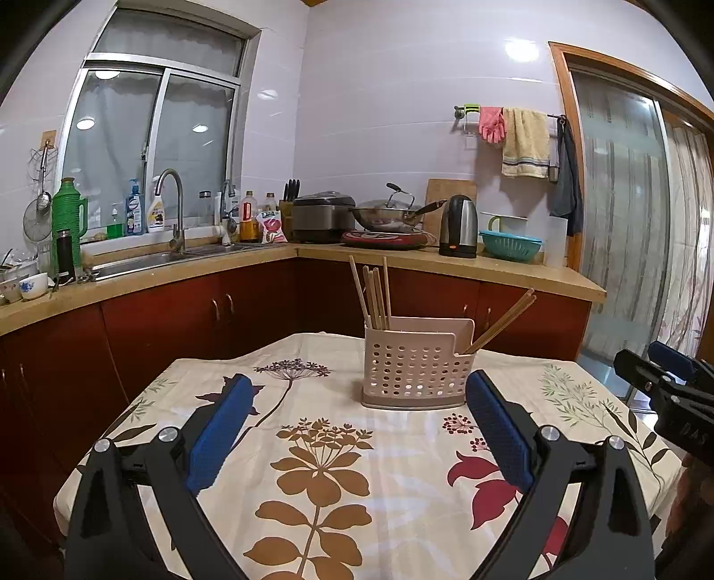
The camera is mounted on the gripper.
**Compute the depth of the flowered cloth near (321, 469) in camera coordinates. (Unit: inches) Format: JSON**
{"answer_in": 12.1}

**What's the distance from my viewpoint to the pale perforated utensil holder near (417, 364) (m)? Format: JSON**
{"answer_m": 0.410}

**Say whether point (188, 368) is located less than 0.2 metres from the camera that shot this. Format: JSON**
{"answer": false}

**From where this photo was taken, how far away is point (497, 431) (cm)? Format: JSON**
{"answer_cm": 8.1}

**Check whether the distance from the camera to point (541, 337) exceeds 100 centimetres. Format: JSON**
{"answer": false}

